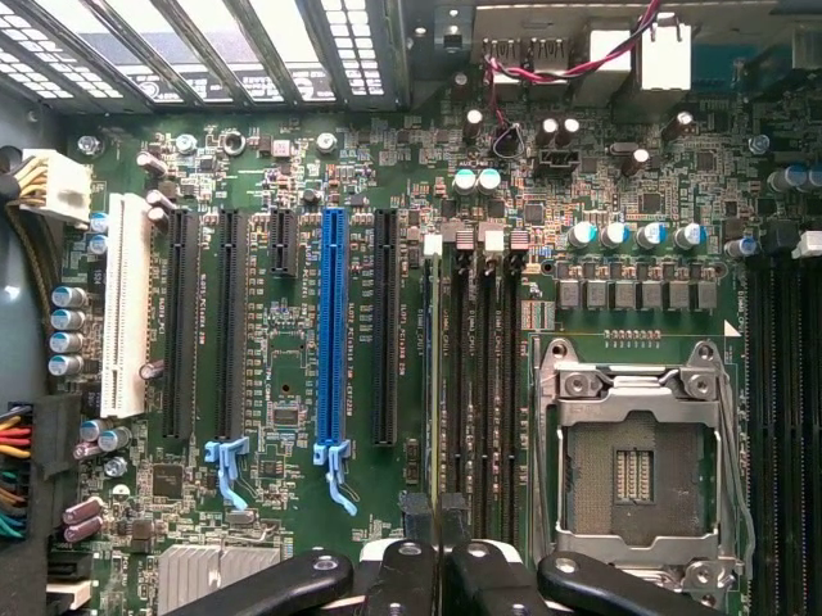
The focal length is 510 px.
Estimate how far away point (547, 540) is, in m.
0.192
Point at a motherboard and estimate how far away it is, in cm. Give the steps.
Pixel: (352, 320)
Opposite edges: (55, 353), (802, 351)
Span in pixels = sqrt((802 - 55)^2 + (353 - 351)^2) = 747 px
Actual span: about 29.2 cm
Distance from the camera = focal length * actual span / span in pixels = 510 * 29.2 / 747 = 19.9 cm
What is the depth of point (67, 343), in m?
0.198
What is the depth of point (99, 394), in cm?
20.1
